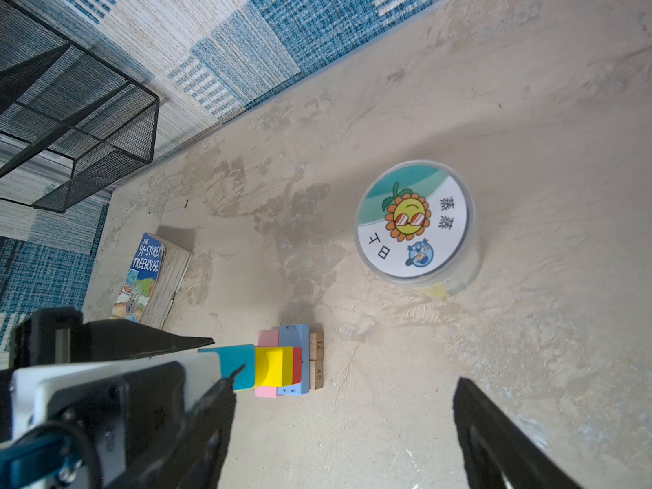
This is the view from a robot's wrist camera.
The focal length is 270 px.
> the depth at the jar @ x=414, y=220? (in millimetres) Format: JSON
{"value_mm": 180}
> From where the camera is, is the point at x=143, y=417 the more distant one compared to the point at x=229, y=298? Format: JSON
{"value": false}
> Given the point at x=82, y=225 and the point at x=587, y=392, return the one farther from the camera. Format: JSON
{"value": "point at x=82, y=225"}
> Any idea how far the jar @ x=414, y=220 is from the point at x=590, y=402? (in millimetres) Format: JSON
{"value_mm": 164}
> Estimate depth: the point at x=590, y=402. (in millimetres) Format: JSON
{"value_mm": 173}
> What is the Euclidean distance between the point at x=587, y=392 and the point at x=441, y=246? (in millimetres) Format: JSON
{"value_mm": 140}
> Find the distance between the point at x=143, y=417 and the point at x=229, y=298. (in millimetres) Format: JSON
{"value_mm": 299}
